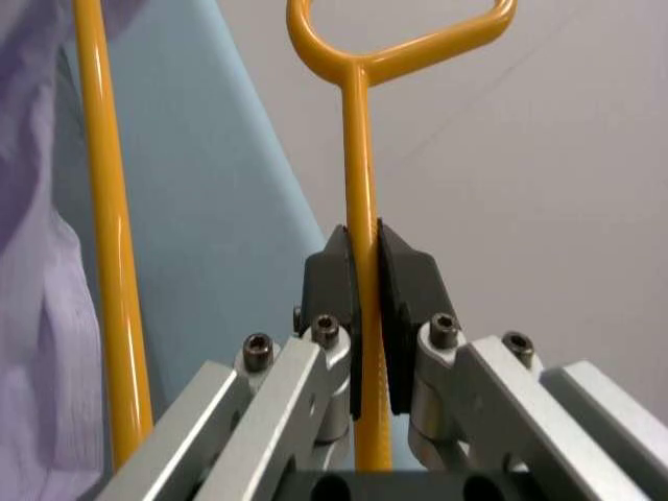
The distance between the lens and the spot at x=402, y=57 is 15.4 cm.
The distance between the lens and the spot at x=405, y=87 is 80.9 cm.
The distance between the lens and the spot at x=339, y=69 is 15.1 cm.
